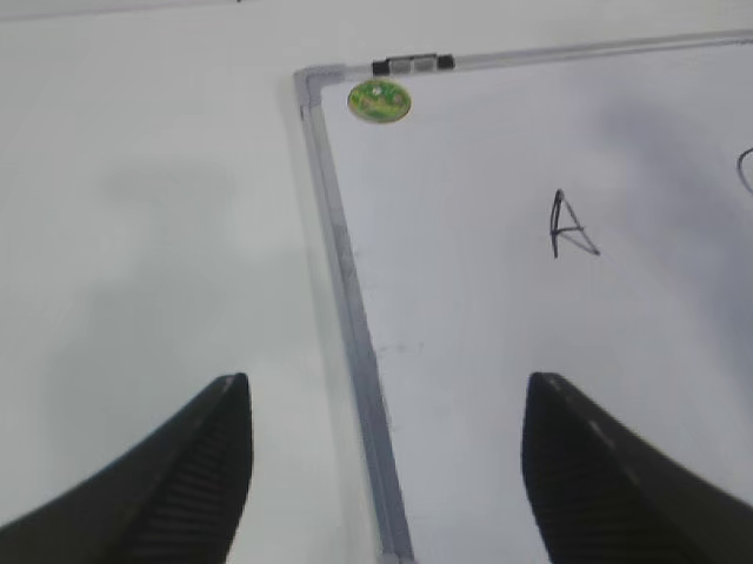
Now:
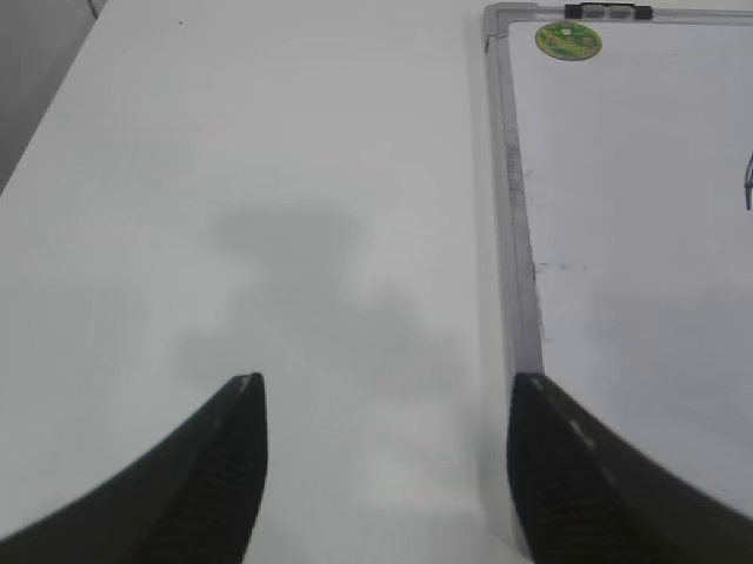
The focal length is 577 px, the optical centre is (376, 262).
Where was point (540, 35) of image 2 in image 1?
[352, 98]
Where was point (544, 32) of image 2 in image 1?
[355, 94]
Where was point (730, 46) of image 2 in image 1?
[524, 88]
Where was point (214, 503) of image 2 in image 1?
on the gripper
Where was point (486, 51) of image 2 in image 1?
[302, 119]
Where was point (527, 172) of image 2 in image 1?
[357, 251]
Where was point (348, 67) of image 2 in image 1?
[162, 158]
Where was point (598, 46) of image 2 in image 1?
[408, 103]
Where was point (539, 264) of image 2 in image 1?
[379, 350]
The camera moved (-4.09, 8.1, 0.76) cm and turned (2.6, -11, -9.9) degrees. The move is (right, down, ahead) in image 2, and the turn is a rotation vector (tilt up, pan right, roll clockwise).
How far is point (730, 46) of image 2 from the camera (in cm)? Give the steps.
Match in image 1: (524, 88)
Lens distortion: small
Corrected for the turn = (524, 88) rotated by (-2.6, 11, 9.9) degrees = (675, 144)
Parallax in y = 144 − 46 = 98 px
Pixels from centre = 144 − 262 = -118 px
Depth = (focal length × move down − pixels from centre × move ahead) ÷ parallax = (577 × 8.1 − (-118) × 0.76) ÷ 98 = (4673.7 − (-89.68)) ÷ 98 = 4763.38 ÷ 98 = 48.6 cm
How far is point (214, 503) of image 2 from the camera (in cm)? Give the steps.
Match in image 1: it moves with the camera, so can't triangulate
Depth by eye ≈ 8.9 cm
